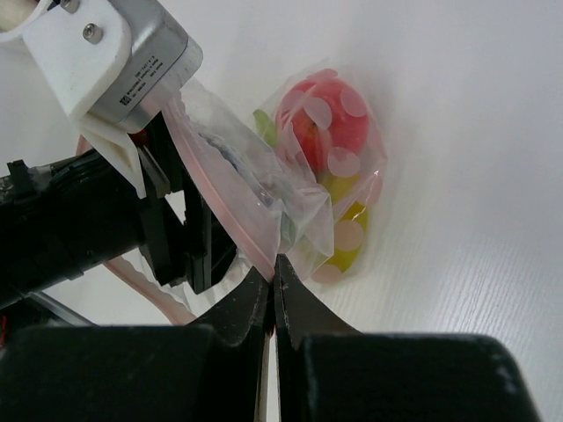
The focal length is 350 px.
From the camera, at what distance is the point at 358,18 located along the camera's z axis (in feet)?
1.126

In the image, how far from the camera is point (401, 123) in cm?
32.0

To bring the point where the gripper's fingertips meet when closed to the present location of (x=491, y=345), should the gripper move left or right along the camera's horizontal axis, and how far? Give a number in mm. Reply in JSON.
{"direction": "right", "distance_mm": 25}

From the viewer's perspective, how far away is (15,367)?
3.1cm

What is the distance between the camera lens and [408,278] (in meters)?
0.305

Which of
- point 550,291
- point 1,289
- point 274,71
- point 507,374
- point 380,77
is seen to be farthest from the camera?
point 274,71

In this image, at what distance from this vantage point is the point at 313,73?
13.50 inches

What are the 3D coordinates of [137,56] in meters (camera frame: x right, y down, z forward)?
(-0.047, -0.052, 0.112)

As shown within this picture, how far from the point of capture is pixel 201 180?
13.5cm

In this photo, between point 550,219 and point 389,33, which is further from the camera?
point 389,33

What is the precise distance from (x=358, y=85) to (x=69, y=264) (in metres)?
0.289

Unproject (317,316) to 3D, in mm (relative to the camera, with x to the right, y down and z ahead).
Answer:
(9, 25, 84)

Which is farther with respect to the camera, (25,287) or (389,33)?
(389,33)

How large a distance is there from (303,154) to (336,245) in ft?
0.288

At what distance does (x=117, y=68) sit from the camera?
0.109 metres

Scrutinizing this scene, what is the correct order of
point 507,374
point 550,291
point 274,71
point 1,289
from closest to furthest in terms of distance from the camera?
point 507,374 → point 1,289 → point 550,291 → point 274,71

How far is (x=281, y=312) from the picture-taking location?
3.41 inches

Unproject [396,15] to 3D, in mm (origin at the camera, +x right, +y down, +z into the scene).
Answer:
(111, -193, 331)

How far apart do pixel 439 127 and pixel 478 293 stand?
14.8cm

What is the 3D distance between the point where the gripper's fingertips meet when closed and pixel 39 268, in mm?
108

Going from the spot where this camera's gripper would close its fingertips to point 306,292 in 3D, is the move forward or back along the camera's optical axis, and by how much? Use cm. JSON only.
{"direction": "back", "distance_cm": 4.8}

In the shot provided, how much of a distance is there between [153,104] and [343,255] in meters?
0.230

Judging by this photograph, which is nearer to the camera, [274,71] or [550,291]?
[550,291]

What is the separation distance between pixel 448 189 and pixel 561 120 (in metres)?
0.101

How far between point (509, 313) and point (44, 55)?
13.33 inches

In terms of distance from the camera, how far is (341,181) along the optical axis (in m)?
0.312

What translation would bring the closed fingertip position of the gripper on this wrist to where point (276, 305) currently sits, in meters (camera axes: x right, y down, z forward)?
(0.002, 0.004, -0.056)
